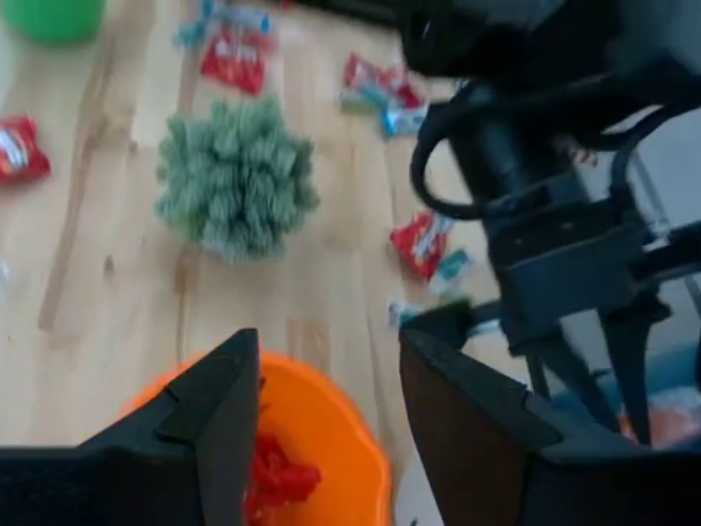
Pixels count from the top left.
the orange bowl seen at (308,415) distance from fingertips: 23.1 centimetres
the spiky green plant seen at (237,202) offset from the fingertips along pointing direction: 28.0 centimetres
the spiky green plant seen at (237,202) sideways distance from gripper: 5.3 centimetres left
jaw tips to the red candy packet seen at (419,238) forward along the gripper's axis: 40.6 centimetres
